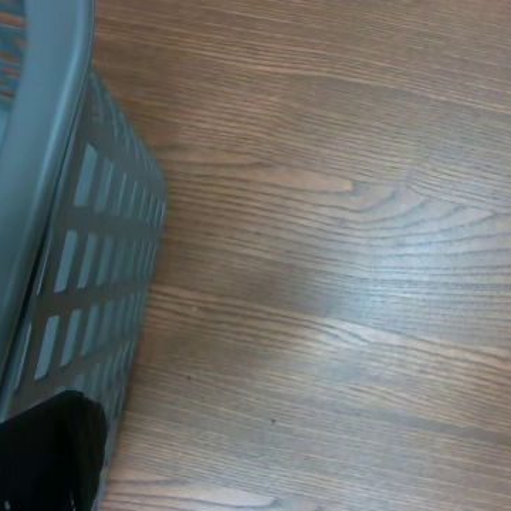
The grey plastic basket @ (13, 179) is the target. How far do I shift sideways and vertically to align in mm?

Left: 76 mm and up: 39 mm.

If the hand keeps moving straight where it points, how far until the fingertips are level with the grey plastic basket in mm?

Approximately 41 mm.

